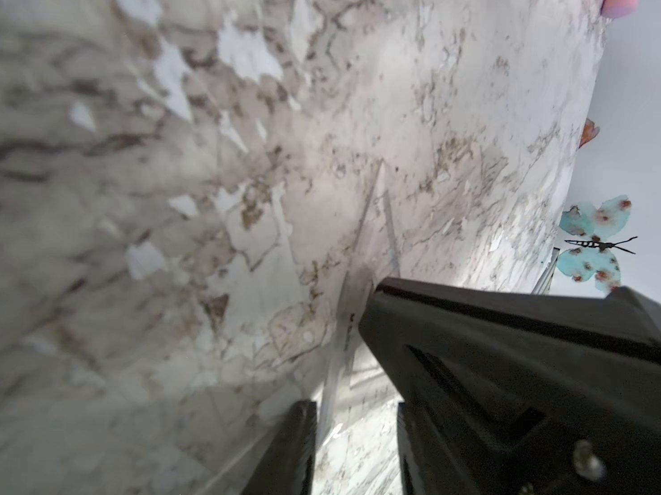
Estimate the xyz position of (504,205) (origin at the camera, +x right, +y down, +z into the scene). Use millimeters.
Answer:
(126, -28, 207)

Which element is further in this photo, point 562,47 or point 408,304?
point 562,47

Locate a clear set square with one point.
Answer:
(347, 333)

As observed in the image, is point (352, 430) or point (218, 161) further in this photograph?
point (352, 430)

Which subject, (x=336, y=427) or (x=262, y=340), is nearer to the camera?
(x=262, y=340)

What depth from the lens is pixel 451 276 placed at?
0.167 meters

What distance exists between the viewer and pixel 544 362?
2.70 inches

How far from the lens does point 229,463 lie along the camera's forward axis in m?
0.085

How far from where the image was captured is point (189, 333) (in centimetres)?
6.7

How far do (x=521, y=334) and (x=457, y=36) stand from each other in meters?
0.104

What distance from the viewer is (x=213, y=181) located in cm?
6.3

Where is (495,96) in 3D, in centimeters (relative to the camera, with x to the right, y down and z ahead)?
(8.7, -7.4, 15.0)

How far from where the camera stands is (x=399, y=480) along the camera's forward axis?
19.0cm

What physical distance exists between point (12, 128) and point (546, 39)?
25.3 centimetres

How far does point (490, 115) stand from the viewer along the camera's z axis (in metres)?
0.152

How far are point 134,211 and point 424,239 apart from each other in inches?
4.29

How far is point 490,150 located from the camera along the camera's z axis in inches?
6.43

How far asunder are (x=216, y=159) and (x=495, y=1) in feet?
0.460
